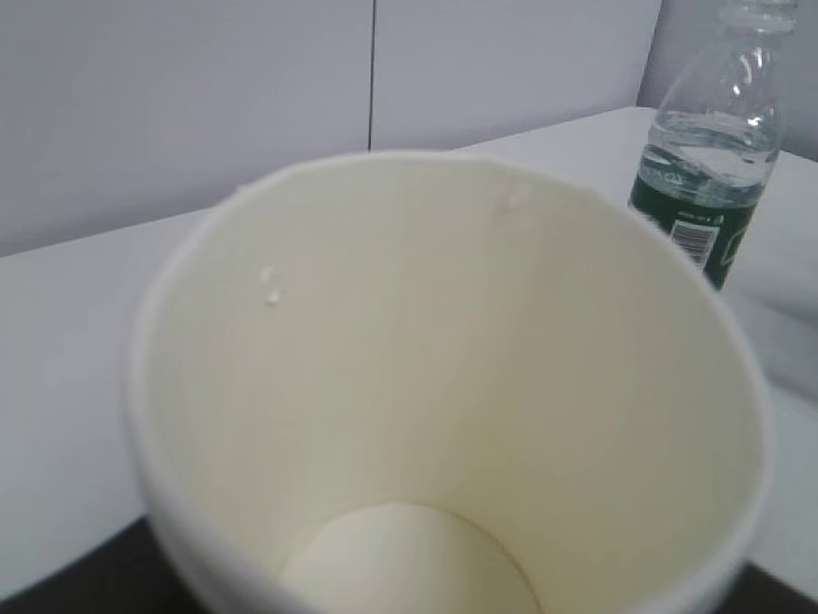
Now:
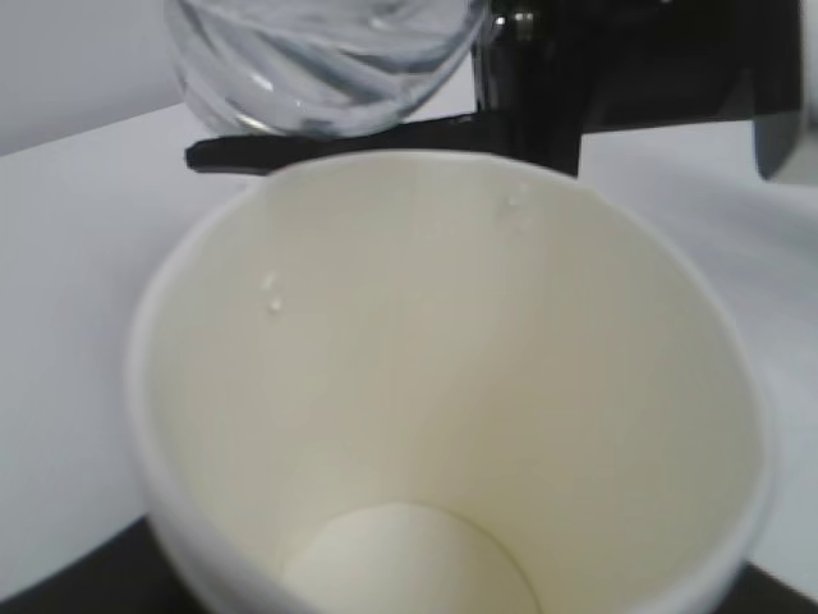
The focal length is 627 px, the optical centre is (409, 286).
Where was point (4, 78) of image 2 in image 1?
[171, 139]
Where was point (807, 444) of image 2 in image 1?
out of view
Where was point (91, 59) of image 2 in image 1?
[244, 128]
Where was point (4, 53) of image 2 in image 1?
[175, 117]
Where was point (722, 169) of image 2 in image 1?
out of view
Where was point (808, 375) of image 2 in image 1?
out of view
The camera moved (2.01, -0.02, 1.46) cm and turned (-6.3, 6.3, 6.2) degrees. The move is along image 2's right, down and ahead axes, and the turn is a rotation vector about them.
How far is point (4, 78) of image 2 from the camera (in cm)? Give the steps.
Same point in image 1: (171, 139)
Lens distortion: small
With the camera's turn undone = (171, 139) rotated by (6.3, -6.3, -6.2) degrees = (59, 87)
Disparity in x = 59 - 4 = 55 px
Pixels from centre = 59 - 409 = -350 px
Depth = (focal length * move right - pixels from centre * move ahead) / disparity = (627 * 2.01 - (-350) * 1.46) / 55 = (1260.27 - (-511)) / 55 = 1771.27 / 55 = 32.2 cm
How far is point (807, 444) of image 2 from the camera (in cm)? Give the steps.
Same point in image 1: out of view, so can't triangulate
Depth by eye ≈ 21.5 cm
